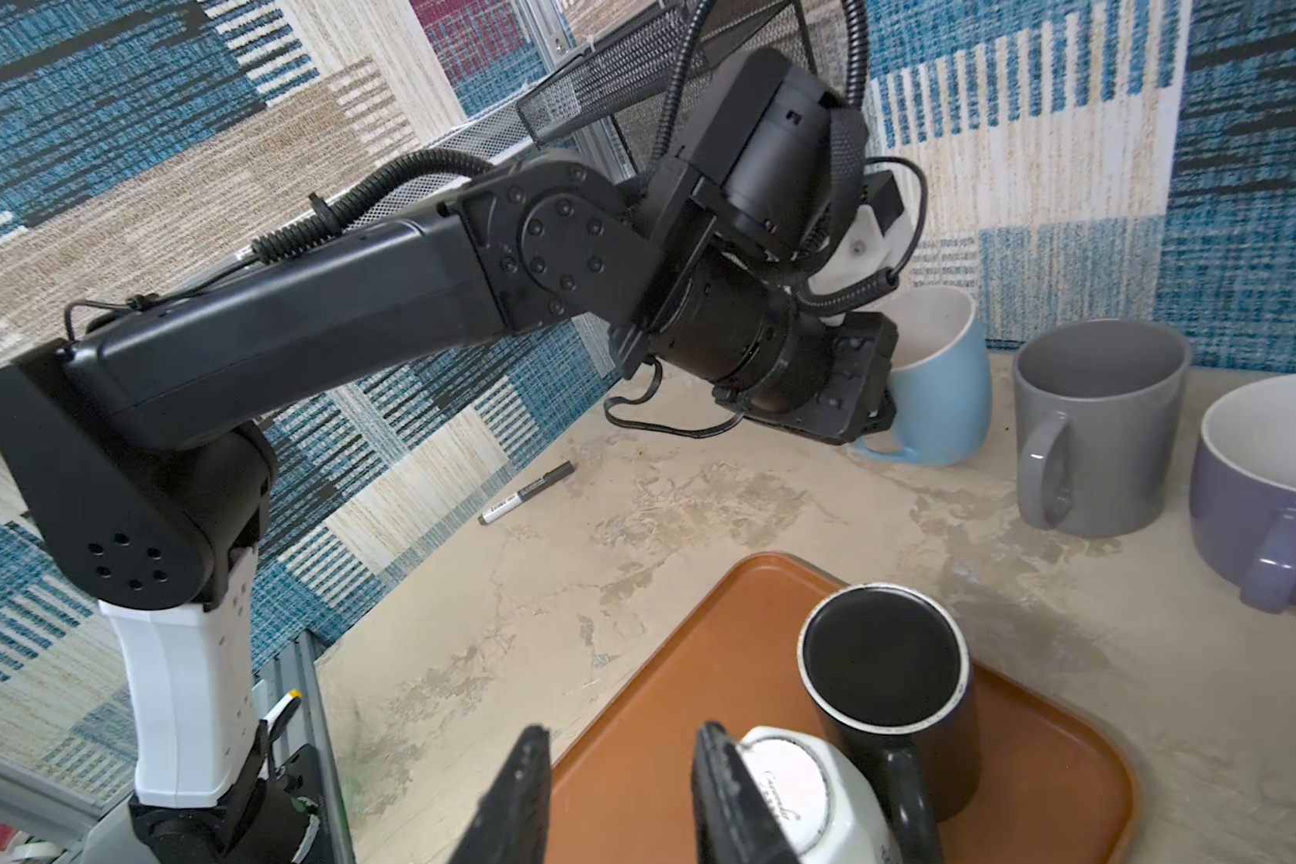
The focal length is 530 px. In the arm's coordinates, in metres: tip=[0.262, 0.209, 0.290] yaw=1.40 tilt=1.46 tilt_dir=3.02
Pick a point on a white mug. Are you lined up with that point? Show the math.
White mug: pixel (814, 787)
Going straight down, the gripper lands: below the image
Error right in the image ≈ 0.018 m
Error up in the image ≈ 0.061 m
Image right, in the arm's axes = (cos(yaw), sin(yaw)) = (cos(1.40), sin(1.40)) = (0.170, 0.985)
Image up, in the arm's axes = (-sin(yaw), cos(yaw)) = (-0.985, 0.170)
Move = error right × image right + error up × image up = 0.018 × (0.170, 0.985) + 0.061 × (-0.985, 0.170) = (-0.057, 0.028) m
Target = tip + move = (0.262, 0.209) + (-0.057, 0.028) = (0.205, 0.237) m
Distance to move = √((-0.057)² + 0.028²) = 0.064 m
Lined up (within 0.02 m)? 0.064 ≥ 0.02, so no
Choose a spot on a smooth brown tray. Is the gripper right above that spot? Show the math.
Smooth brown tray: pixel (1037, 839)
Going straight down, the gripper lands: below the image
Error right in the image ≈ 0.107 m
Error up in the image ≈ 0.066 m
Image right, in the arm's axes = (cos(yaw), sin(yaw)) = (cos(1.40), sin(1.40)) = (0.170, 0.985)
Image up, in the arm's axes = (-sin(yaw), cos(yaw)) = (-0.985, 0.170)
Move = error right × image right + error up × image up = 0.107 × (0.170, 0.985) + 0.066 × (-0.985, 0.170) = (-0.047, 0.117) m
Target = tip + move = (0.262, 0.209) + (-0.047, 0.117) = (0.215, 0.326) m
Distance to move = √((-0.047)² + 0.117²) = 0.126 m
Lined up (within 0.02 m)? 0.126 ≥ 0.02, so no
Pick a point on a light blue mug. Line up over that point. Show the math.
Light blue mug: pixel (938, 376)
Going straight down, the gripper lands: below the image
Error right in the image ≈ 0.164 m
Error up in the image ≈ 0.250 m
Image right, in the arm's axes = (cos(yaw), sin(yaw)) = (cos(1.40), sin(1.40)) = (0.170, 0.985)
Image up, in the arm's axes = (-sin(yaw), cos(yaw)) = (-0.985, 0.170)
Move = error right × image right + error up × image up = 0.164 × (0.170, 0.985) + 0.250 × (-0.985, 0.170) = (-0.218, 0.204) m
Target = tip + move = (0.262, 0.209) + (-0.218, 0.204) = (0.044, 0.413) m
Distance to move = √((-0.218)² + 0.204²) = 0.299 m
Lined up to begin with (within 0.02 m)? 0.299 ≥ 0.02, so no
